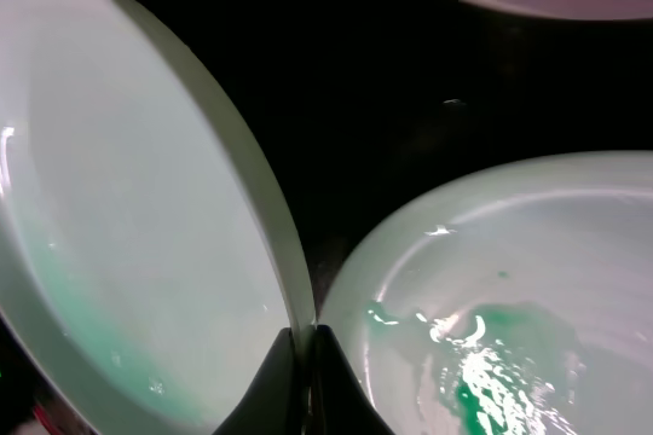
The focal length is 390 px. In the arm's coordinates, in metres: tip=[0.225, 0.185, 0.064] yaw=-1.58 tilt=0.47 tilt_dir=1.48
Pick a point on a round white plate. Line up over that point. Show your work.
Round white plate: pixel (98, 218)
Going straight down, the gripper lands at: (380, 246)
Offset right in the image ≈ -0.095 m
Offset up in the image ≈ 0.011 m
Image right, in the arm's axes = (cos(yaw), sin(yaw)) = (cos(-1.58), sin(-1.58)) = (-0.009, -1.000)
Image up, in the arm's axes = (-sin(yaw), cos(yaw)) = (1.000, -0.009)
Move = offset right × image right + offset up × image up = -0.095 × (-0.009, -1.000) + 0.011 × (1.000, -0.009) = (0.012, 0.095) m
New position = tip + move = (0.225, 0.185) + (0.012, 0.095) = (0.237, 0.280) m
Length of the move = √(0.012² + 0.095²) = 0.096 m
Lined up to begin with (within 0.02 m)? 0.096 ≥ 0.02, so no
